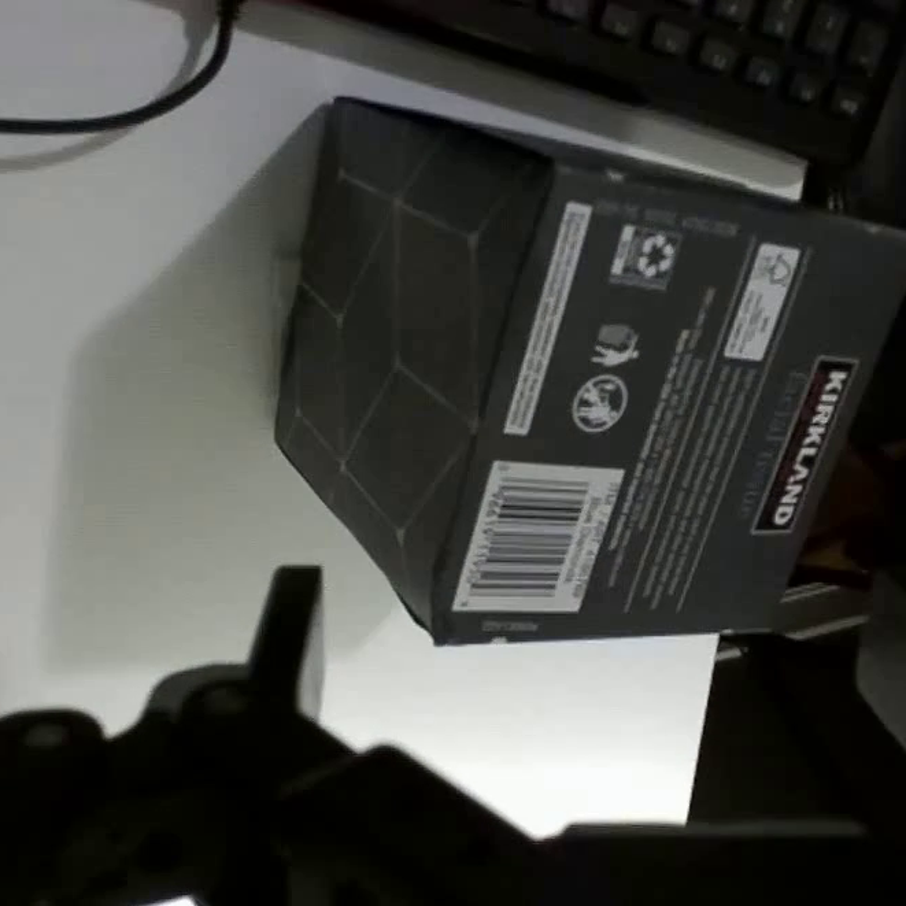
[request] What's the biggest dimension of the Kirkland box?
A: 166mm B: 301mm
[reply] A
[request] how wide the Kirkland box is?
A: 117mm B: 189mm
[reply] A
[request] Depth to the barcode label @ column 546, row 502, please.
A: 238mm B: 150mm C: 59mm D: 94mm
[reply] A
